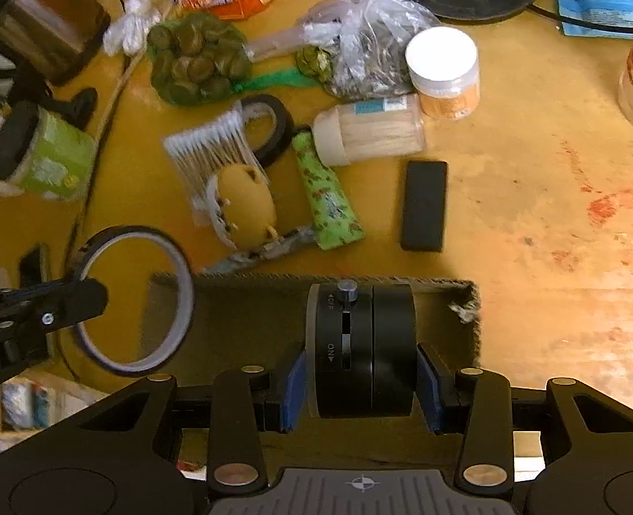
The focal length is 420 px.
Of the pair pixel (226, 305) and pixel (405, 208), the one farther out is pixel (226, 305).
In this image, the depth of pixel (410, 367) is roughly 11.9cm.
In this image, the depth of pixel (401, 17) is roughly 31.4cm.
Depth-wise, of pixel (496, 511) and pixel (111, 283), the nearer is pixel (496, 511).
